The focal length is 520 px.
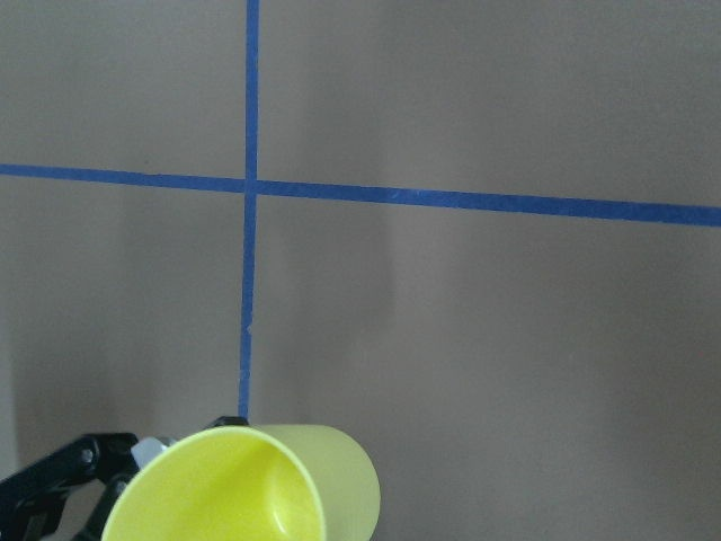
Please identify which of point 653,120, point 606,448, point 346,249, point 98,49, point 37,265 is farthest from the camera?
point 37,265

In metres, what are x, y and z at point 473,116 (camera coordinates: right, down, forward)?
(0.066, -0.089, 0.304)

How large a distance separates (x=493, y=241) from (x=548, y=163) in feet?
0.173

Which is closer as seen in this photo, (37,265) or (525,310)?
(525,310)

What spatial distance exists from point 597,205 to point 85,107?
39.2cm

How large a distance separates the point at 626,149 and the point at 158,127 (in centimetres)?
32.2

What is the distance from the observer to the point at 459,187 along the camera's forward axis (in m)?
0.313

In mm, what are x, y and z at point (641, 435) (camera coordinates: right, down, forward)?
(157, 93, 290)

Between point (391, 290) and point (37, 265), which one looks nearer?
point (391, 290)

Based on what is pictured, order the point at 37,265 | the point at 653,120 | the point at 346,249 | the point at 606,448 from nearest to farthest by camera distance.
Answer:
1. the point at 653,120
2. the point at 606,448
3. the point at 346,249
4. the point at 37,265

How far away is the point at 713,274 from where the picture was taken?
0.267 metres

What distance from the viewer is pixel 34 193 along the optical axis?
0.461 meters

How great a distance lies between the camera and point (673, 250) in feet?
0.895

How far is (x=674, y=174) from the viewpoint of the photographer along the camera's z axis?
0.268m

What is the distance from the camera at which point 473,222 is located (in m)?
0.312

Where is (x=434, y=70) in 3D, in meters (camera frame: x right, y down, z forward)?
(0.044, -0.118, 0.310)

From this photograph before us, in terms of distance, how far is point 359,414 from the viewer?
357 mm

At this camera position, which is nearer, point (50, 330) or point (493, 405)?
point (493, 405)

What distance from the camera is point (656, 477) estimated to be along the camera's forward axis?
0.948ft

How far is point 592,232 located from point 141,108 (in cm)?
33.4

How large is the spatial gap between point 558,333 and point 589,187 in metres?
0.084

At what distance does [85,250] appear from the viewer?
1.453ft

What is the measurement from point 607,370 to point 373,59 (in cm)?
23.1
